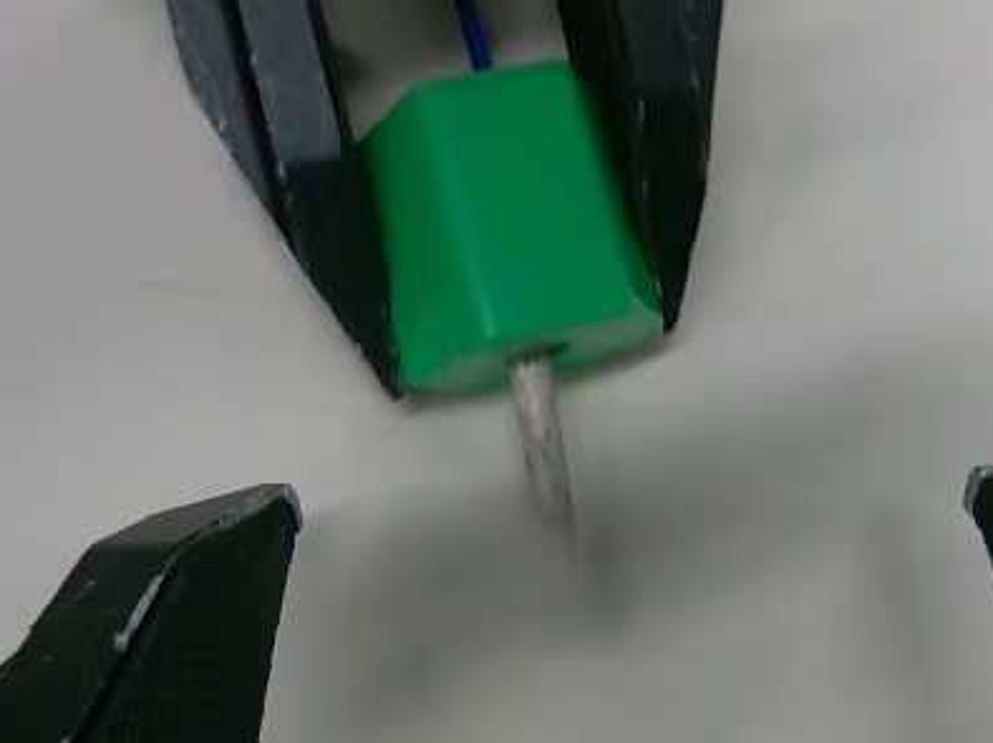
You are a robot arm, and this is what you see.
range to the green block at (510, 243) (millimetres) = 105
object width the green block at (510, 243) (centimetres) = 3
